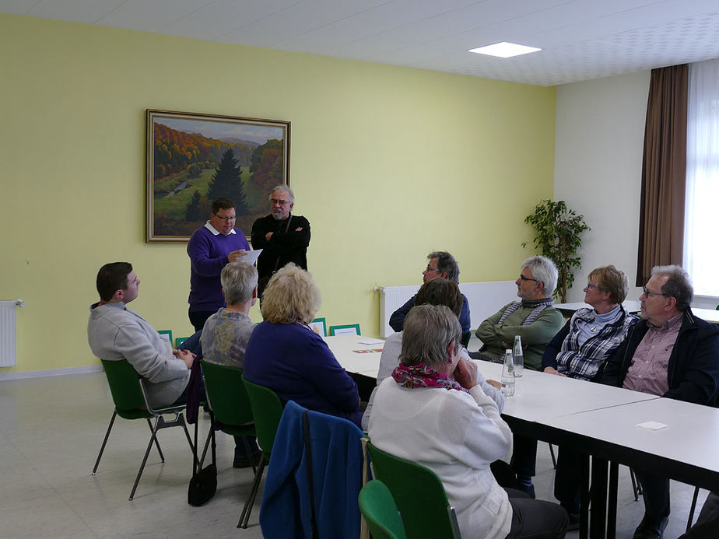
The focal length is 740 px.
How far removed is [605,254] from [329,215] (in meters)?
3.75

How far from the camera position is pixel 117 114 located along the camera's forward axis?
710 cm

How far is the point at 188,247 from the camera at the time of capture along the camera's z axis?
5531 mm

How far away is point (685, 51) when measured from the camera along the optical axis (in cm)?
791

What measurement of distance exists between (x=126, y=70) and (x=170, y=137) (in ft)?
2.41

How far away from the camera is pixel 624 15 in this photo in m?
6.54

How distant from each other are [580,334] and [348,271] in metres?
4.67

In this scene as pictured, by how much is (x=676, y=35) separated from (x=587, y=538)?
5788 millimetres

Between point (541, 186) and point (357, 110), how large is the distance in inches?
123

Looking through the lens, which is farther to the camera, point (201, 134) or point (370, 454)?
point (201, 134)

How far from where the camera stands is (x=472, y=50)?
7910 millimetres

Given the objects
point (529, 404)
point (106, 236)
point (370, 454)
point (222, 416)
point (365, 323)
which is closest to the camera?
point (370, 454)

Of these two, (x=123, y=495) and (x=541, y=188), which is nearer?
(x=123, y=495)

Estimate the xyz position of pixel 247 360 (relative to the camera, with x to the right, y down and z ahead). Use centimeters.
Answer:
(-50, 40, 330)

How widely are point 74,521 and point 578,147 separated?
8131mm

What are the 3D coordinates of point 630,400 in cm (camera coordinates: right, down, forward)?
(116, 56, 319)

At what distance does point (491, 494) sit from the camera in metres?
2.31

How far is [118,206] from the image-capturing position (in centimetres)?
717

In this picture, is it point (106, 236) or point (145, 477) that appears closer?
point (145, 477)

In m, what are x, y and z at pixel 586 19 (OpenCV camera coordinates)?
(2.04, -2.25, 6.70)

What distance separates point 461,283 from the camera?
9.36 metres

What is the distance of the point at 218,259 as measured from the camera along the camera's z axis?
534 cm

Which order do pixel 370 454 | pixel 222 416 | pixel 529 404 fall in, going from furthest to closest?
1. pixel 222 416
2. pixel 529 404
3. pixel 370 454
